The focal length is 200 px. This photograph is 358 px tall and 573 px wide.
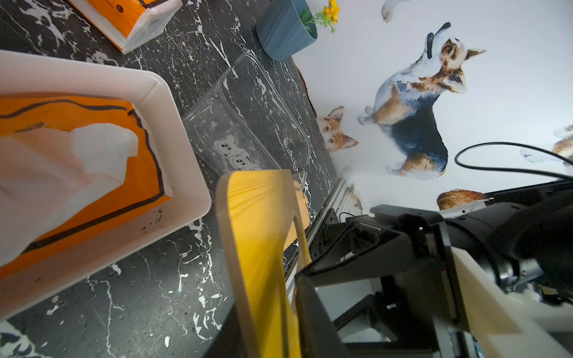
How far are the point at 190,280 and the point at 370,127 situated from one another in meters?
0.661

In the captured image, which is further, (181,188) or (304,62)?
(304,62)

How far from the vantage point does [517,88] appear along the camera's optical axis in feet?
1.572

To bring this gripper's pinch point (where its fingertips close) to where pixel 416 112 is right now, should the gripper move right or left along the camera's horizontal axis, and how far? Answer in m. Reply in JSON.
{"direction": "right", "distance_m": 0.409}

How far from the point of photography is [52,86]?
142 mm

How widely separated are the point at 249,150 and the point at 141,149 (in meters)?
0.124

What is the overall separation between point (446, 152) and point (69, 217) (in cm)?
78.9

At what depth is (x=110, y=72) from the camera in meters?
0.153

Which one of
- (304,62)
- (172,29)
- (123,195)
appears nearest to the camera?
(123,195)

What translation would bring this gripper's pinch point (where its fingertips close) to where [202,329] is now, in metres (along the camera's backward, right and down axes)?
(-0.151, -0.095, 0.128)

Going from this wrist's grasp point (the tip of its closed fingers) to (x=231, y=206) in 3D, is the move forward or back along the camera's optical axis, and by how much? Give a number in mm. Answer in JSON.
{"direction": "back", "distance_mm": 30}

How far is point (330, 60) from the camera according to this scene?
673 mm

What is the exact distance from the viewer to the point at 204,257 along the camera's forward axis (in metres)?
0.270

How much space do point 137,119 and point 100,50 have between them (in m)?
0.136

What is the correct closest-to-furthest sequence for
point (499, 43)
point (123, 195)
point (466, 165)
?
point (123, 195), point (499, 43), point (466, 165)

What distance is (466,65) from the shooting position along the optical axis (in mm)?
512

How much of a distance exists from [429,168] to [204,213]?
70.4cm

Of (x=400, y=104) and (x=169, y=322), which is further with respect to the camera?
(x=400, y=104)

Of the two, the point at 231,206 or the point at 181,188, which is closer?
the point at 231,206

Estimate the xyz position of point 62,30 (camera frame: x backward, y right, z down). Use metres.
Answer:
(-0.209, -0.229, -0.143)

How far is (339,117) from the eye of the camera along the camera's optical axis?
0.721 m

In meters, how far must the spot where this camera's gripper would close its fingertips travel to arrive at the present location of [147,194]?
0.139

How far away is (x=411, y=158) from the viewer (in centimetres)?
64.8

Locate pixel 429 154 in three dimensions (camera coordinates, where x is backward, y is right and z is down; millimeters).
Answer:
(-619, 464, -59)

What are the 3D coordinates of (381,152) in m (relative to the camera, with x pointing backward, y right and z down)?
(-0.690, 0.350, -0.071)

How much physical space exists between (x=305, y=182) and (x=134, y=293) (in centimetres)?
40.6

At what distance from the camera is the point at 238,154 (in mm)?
276
